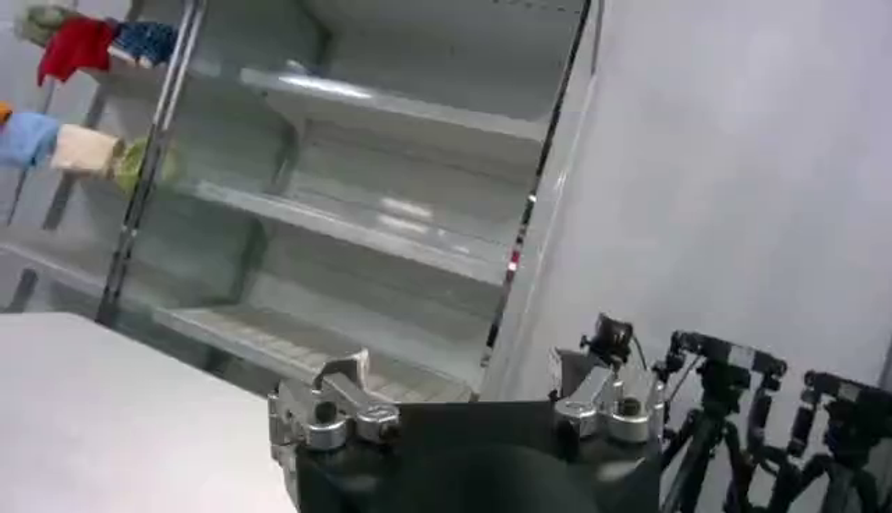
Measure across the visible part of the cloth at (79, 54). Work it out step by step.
Actual size ≈ 20.0 cm
Edges: (46, 46), (109, 61)
Apparent size = √((109 − 46)² + (61 − 46)²) = 65 px
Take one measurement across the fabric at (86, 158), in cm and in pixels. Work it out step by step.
Actual size ≈ 13.8 cm
Edges: (82, 174), (93, 131)
Apparent size = √((93 − 82)² + (174 − 131)²) = 44 px
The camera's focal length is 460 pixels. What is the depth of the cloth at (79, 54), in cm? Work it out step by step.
Depth = focal length × actual size ÷ apparent size = 460 × 20.0 ÷ 65 = 141.5 cm
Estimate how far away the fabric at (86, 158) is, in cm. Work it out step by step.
Depth = focal length × actual size ÷ apparent size = 460 × 13.8 ÷ 44 = 144.3 cm
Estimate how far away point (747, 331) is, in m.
1.396
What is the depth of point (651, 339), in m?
1.415
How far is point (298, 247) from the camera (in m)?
1.568
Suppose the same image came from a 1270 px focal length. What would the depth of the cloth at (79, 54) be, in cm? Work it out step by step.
Depth = focal length × actual size ÷ apparent size = 1270 × 20.0 ÷ 65 = 390.8 cm
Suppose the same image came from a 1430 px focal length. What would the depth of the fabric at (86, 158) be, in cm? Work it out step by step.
Depth = focal length × actual size ÷ apparent size = 1430 × 13.8 ÷ 44 = 448.5 cm
